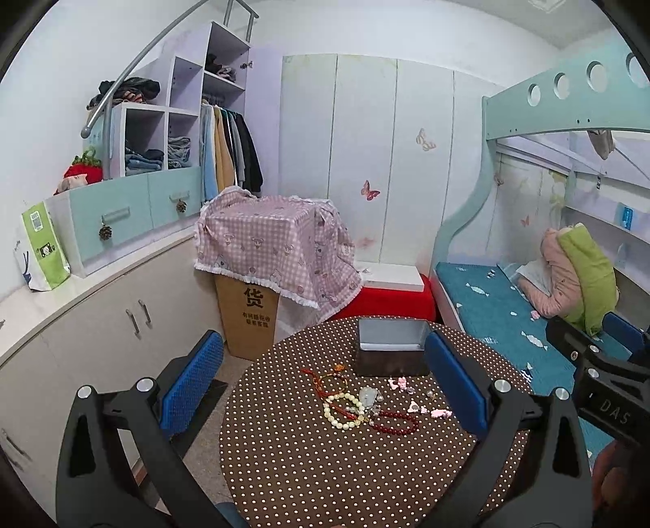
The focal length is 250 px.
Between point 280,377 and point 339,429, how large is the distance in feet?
0.483

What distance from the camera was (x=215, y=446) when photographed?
0.806 meters

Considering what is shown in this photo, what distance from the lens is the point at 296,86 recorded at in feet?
4.457

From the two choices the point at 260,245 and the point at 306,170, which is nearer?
the point at 260,245

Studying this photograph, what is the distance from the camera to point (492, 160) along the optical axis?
1.295 m

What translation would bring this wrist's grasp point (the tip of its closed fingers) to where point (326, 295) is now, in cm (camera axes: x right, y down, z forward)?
(1.1, 15.8, 132.2)

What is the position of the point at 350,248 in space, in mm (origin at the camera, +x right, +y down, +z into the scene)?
(152, -82, 1491)

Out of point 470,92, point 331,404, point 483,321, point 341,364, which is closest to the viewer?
point 331,404

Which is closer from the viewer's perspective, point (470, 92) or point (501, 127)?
point (501, 127)

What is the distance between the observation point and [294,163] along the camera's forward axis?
1.567 m

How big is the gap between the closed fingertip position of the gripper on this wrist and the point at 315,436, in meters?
0.271

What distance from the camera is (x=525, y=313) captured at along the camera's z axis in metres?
1.019

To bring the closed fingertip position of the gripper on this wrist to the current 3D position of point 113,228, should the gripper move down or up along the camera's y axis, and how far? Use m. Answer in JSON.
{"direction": "up", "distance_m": 0.154}

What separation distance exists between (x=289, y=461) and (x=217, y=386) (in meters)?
1.095

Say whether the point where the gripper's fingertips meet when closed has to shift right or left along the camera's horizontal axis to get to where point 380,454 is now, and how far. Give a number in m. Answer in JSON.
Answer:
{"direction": "right", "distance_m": 0.076}

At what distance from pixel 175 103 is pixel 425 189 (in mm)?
1608

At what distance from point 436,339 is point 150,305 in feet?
3.194

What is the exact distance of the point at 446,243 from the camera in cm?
157.0

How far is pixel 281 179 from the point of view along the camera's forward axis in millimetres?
1616

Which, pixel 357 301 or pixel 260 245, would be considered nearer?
pixel 260 245

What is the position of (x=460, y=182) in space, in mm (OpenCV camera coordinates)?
(902, -530, 1424)

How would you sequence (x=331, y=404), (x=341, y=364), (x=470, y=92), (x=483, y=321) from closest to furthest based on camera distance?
(x=331, y=404)
(x=341, y=364)
(x=483, y=321)
(x=470, y=92)

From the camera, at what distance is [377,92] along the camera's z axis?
1.310 m

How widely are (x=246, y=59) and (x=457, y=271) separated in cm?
205.1

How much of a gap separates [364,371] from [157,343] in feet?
2.761

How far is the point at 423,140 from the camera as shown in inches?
54.26

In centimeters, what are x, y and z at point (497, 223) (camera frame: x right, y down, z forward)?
(122.5, -27.3, 145.4)
